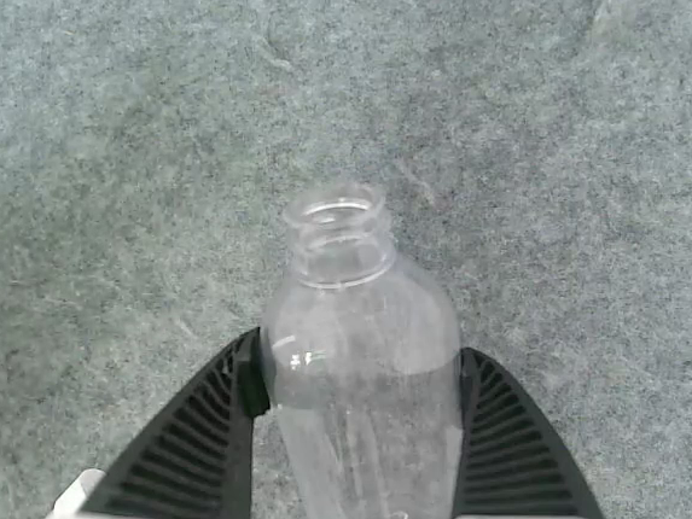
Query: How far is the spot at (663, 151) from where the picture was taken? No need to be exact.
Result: It's about 250 millimeters away.
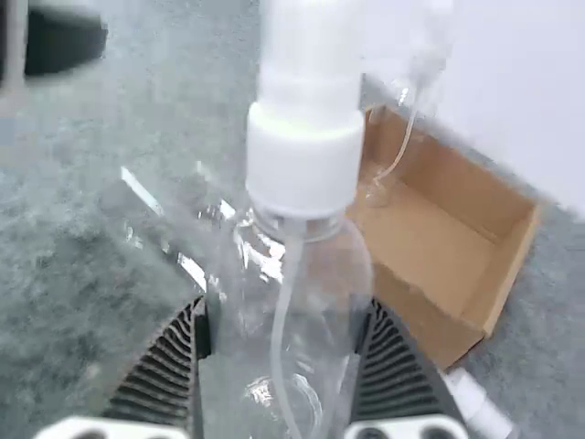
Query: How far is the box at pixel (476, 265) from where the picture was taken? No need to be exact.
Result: It's about 323 millimeters away.
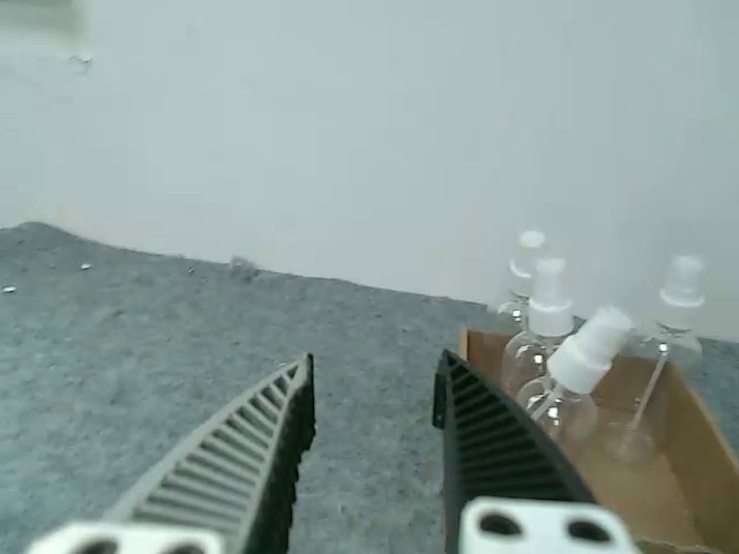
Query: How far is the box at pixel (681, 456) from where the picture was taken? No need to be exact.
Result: It's about 343 millimeters away.
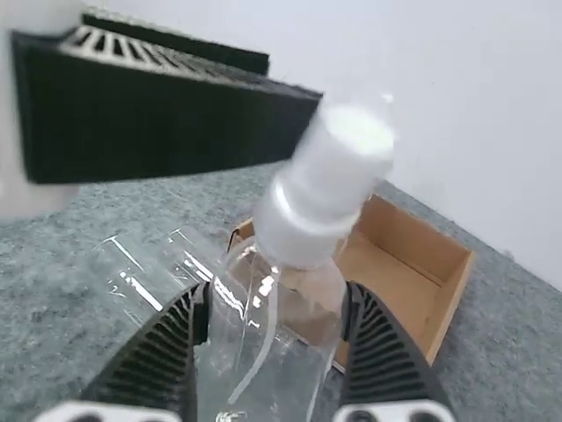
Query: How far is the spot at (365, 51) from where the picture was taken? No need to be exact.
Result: It's about 476 millimeters away.
